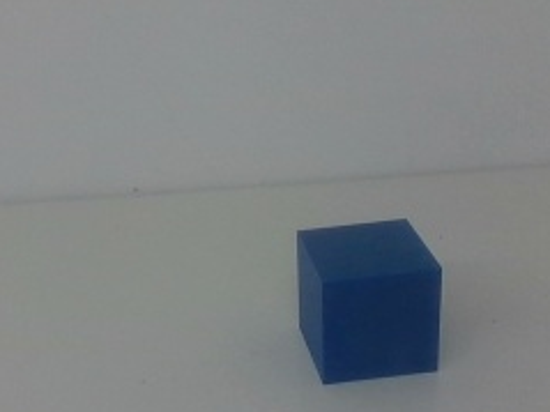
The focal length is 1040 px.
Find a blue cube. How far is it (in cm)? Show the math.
Pixel: (369, 268)
Endpoints: (362, 223), (379, 377)
Size in pixels = √((379 − 362)² + (377 − 223)²) = 155 px
Real size ≈ 6.7 cm
Depth = focal length × real size / size in pixels = 1040 × 6.7 / 155 = 45.0 cm
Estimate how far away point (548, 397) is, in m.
0.429
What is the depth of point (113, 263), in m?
0.572
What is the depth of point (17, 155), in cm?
64.6
